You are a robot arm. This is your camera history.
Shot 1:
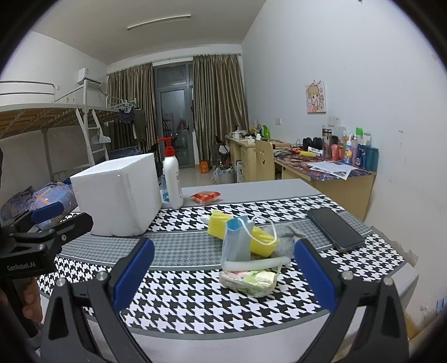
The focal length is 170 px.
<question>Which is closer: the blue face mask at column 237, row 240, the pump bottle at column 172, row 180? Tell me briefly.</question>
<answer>the blue face mask</answer>
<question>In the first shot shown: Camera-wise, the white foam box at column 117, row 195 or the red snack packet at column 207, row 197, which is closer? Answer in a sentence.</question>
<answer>It's the white foam box.</answer>
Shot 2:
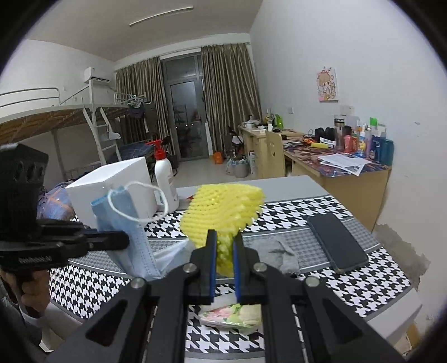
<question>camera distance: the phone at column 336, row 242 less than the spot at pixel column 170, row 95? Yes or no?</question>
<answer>Yes</answer>
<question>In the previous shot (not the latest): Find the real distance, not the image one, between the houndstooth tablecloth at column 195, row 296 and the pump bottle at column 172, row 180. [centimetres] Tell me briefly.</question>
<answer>Around 31.1 centimeters, point to point.</answer>
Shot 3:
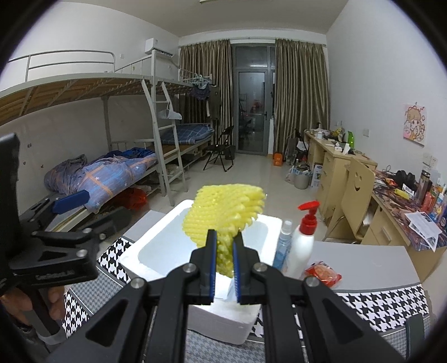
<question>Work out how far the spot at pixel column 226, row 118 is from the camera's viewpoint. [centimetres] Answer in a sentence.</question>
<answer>Its depth is about 345.1 centimeters.</answer>
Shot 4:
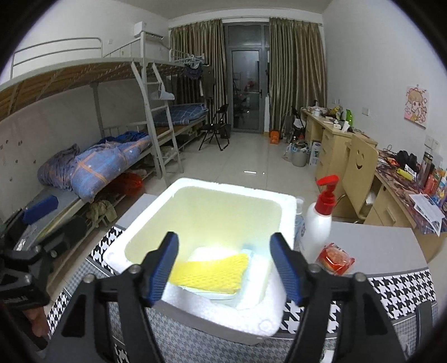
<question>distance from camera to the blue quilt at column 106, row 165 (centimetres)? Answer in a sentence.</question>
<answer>It's roughly 103.4 centimeters from the lens.</answer>
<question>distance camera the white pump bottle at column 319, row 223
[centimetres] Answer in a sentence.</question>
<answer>It's about 20.5 centimeters away.</answer>
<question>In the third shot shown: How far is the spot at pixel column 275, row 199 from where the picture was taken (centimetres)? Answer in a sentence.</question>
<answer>Its depth is about 207.3 centimeters.</answer>
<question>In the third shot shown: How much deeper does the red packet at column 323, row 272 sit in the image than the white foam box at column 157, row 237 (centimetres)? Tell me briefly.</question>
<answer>by 7.2 centimeters</answer>
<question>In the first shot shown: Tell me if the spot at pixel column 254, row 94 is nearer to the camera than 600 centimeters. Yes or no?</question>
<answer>Yes</answer>
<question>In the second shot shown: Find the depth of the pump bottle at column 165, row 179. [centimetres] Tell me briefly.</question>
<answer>Maybe 42.2 centimeters.</answer>
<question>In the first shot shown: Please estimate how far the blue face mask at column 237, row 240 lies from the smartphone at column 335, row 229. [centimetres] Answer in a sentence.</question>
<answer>The distance is about 23.8 centimeters.</answer>
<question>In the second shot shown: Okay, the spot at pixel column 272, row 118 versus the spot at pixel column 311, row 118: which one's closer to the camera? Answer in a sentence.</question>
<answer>The closer one is the spot at pixel column 311, row 118.</answer>
